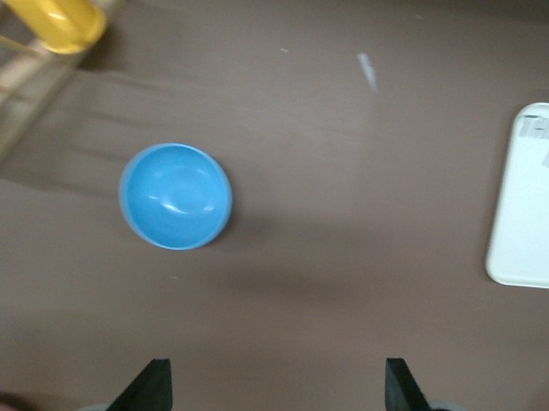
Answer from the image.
Q: How far forward, along the gripper's axis, is the blue bowl at (175,198) from the tips of the jaws?
A: 13.3 inches
Q: Check: the yellow cup at (67,25) lies to the left of the end effector? (yes/no)
A: Yes
Q: What would it take, sideways and vertically, for the arm to point at the blue bowl at (175,198)?
A: Left: 6.4 inches; up: 2.9 inches
Q: in the cam frame, jaws up or down toward the yellow cup at (67,25)
A: Up
Q: If the gripper moves 21 inches in the direction it points, is it still short of the yellow cup at (67,25), or not? (yes/no)
A: No
